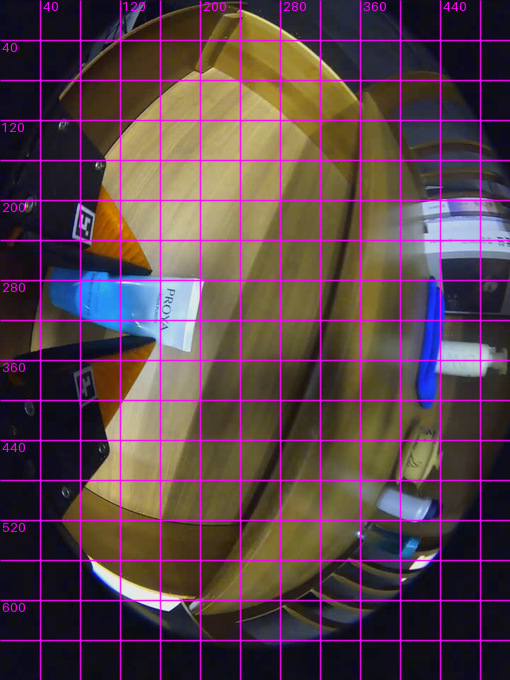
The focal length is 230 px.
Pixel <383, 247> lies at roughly 11.2 cm from the camera.
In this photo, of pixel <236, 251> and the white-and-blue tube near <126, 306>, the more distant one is pixel <236, 251>.
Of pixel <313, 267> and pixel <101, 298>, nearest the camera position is pixel <101, 298>.
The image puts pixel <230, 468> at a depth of 20.0 cm.
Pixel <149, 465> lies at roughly 15.8 cm from the camera.
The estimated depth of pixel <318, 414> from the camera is 9.0 cm.
